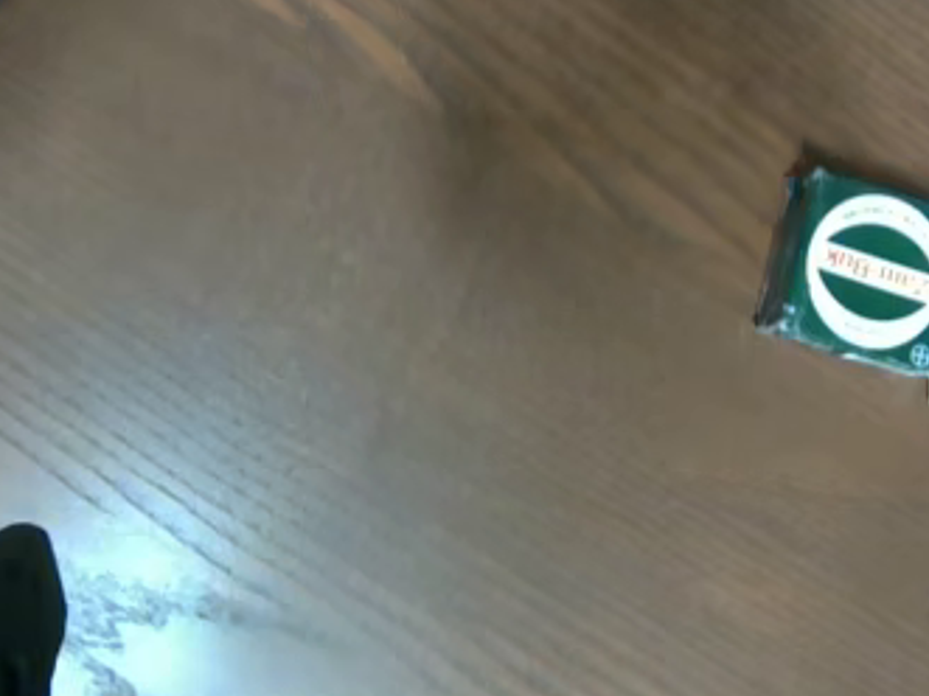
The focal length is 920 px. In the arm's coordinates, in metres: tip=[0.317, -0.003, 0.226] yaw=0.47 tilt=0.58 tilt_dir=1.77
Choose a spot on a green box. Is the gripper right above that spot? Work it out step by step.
Green box: at (863, 265)
Spot straight below the gripper: (374, 416)
Offset right in the picture ≈ 0.173 m
Offset up in the picture ≈ 0.057 m
Picture right, in the arm's axes = (cos(yaw), sin(yaw)) = (cos(0.47), sin(0.47)) = (0.892, 0.453)
Picture up, in the arm's axes = (-sin(yaw), cos(yaw)) = (-0.453, 0.892)
Move = offset right × picture right + offset up × picture up = 0.173 × (0.892, 0.453) + 0.057 × (-0.453, 0.892) = (0.128, 0.129) m
Target = tip + move = (0.317, -0.003) + (0.128, 0.129) = (0.445, 0.126) m
Distance to move = √(0.128² + 0.129²) = 0.182 m
Lined up (within 0.02 m)? 0.182 ≥ 0.02, so no
